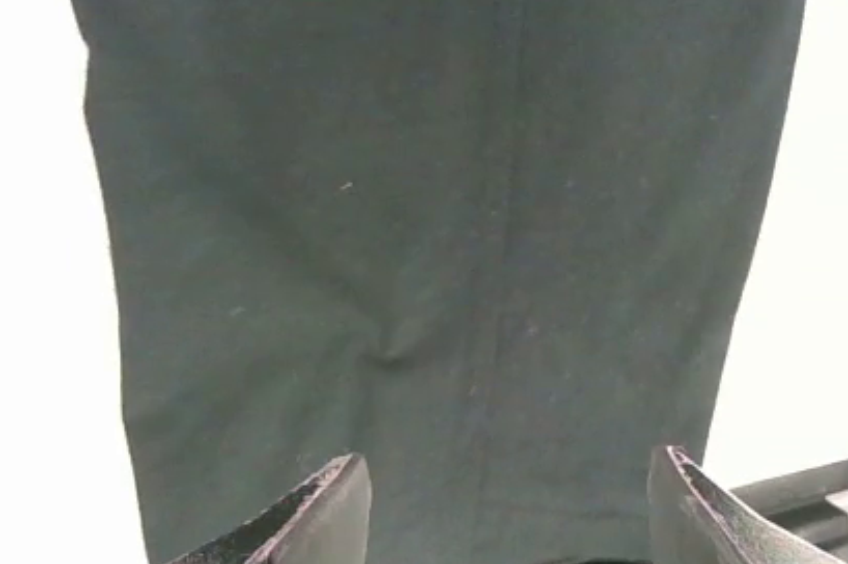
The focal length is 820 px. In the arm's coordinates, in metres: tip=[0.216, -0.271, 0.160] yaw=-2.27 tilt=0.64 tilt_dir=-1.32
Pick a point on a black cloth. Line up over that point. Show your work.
Black cloth: at (434, 133)
Going straight down, the gripper lands at: (331, 279)
Error right in the image ≈ 0.039 m
Error up in the image ≈ 0.047 m
Image right, in the arm's axes = (cos(yaw), sin(yaw)) = (cos(-2.27), sin(-2.27)) = (-0.644, -0.765)
Image up, in the arm's axes = (-sin(yaw), cos(yaw)) = (0.765, -0.644)
Move = error right × image right + error up × image up = 0.039 × (-0.644, -0.765) + 0.047 × (0.765, -0.644) = (0.011, -0.060) m
New position = tip + move = (0.216, -0.271) + (0.011, -0.060) = (0.227, -0.331) m
Length of the move = √(0.011² + (-0.060)²) = 0.061 m
Lined up already (within 0.02 m)? 0.061 ≥ 0.02, so no
